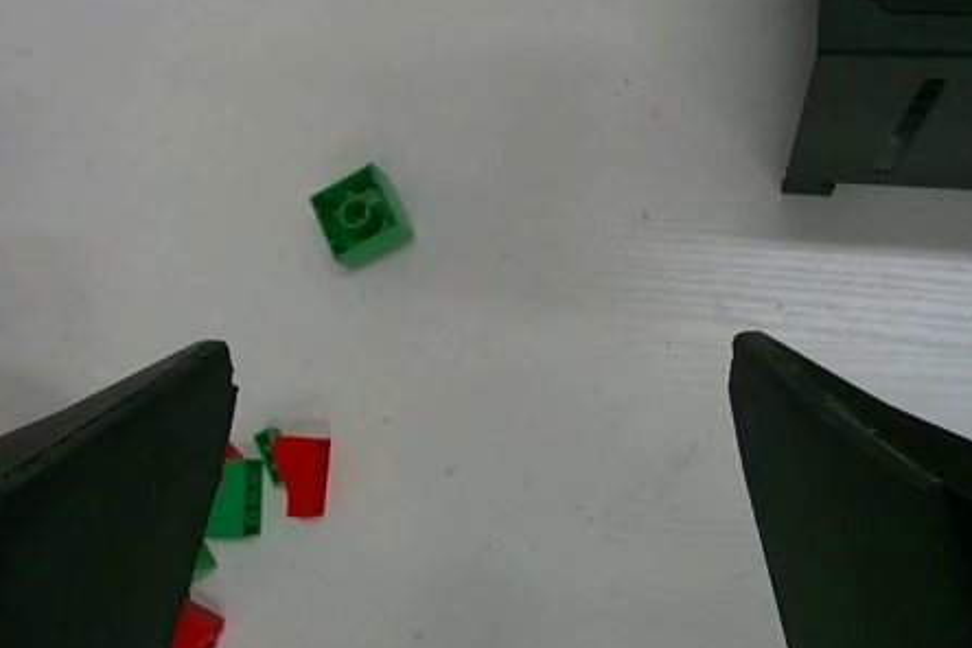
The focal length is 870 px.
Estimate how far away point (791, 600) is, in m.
0.117
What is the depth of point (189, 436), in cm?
12.8
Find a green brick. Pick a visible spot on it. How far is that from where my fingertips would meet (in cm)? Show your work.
Where the fingertips would meet: at (479, 354), depth ≈ 14.9 cm
Green brick: at (362, 215), depth ≈ 37.0 cm
Forward = object depth − fingertip depth = 37.0 − 14.9 = 22.1 cm
Right of the fingertips ≈ -5.8 cm
Down from the fingertips ≈ -3.1 cm
Straight-line distance = √(forward² + right² + down²) = √(22.1² + (-5.8)² + (-3.1)²) = 23.1 cm
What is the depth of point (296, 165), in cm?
39.6
